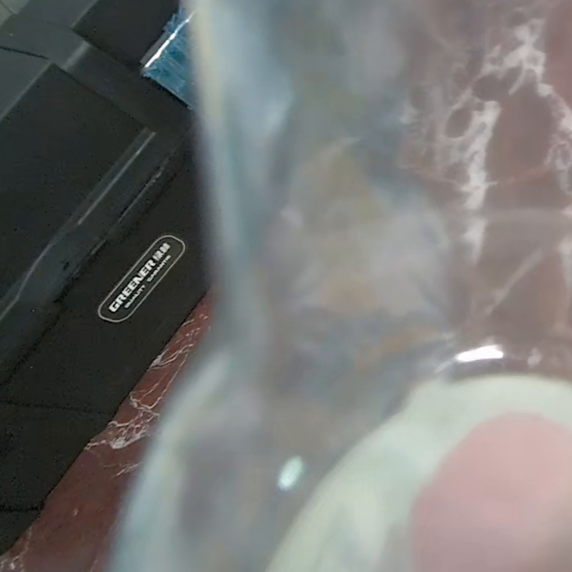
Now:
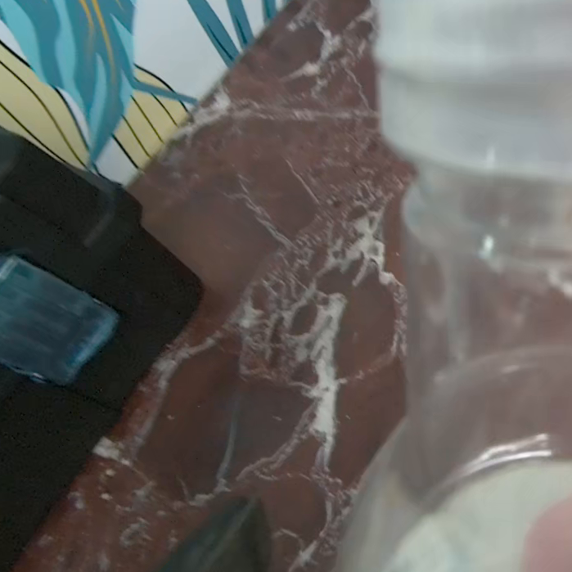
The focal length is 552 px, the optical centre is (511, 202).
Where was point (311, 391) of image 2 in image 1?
[461, 191]
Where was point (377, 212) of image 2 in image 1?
[539, 20]
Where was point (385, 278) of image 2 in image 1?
[543, 90]
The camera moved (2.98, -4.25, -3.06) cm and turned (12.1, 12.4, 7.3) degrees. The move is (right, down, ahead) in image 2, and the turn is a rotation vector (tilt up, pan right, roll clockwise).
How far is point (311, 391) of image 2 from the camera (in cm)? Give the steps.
Same point in image 1: (461, 191)
Lens distortion: small, but non-square pixels can throw off triangulation
Depth by eye: about 37.4 cm
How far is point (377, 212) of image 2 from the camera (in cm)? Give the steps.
Same point in image 1: (539, 20)
Lens distortion: small, but non-square pixels can throw off triangulation
Depth by eye: about 44.6 cm
